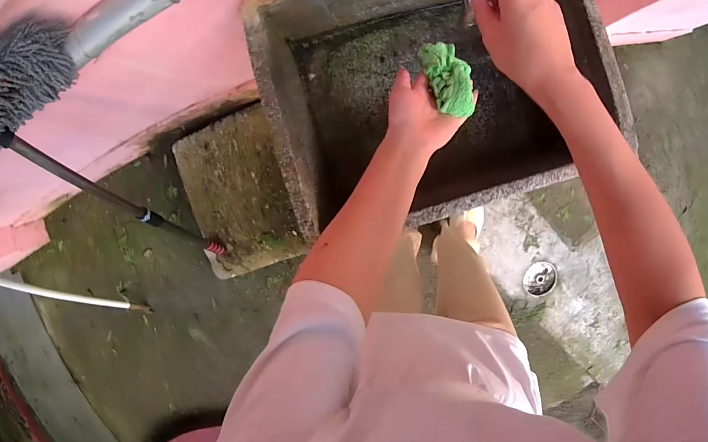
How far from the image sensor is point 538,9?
0.750 ft

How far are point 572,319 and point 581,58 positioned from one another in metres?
1.216

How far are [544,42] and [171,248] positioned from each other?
154.8cm

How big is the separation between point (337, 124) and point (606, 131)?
62.5cm

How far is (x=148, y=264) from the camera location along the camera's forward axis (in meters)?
1.482

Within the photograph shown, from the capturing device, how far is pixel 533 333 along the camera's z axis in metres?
1.452

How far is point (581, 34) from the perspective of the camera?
52.8 centimetres

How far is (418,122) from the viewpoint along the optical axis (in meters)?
0.411

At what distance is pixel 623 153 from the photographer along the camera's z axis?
22.1cm

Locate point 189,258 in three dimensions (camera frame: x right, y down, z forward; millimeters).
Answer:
(-700, 152, 1460)

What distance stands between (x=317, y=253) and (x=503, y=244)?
1151mm

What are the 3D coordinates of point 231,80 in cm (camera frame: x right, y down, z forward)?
(-35.9, -38.4, 96.2)

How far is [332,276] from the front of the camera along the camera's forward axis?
1.098ft

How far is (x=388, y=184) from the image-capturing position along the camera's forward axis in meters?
0.383

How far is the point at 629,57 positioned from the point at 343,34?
46.75 inches

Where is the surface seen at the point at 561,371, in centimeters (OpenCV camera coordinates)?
(96.2, 74.2, 148.8)

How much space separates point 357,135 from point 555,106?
1.898 feet

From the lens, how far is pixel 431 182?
677mm
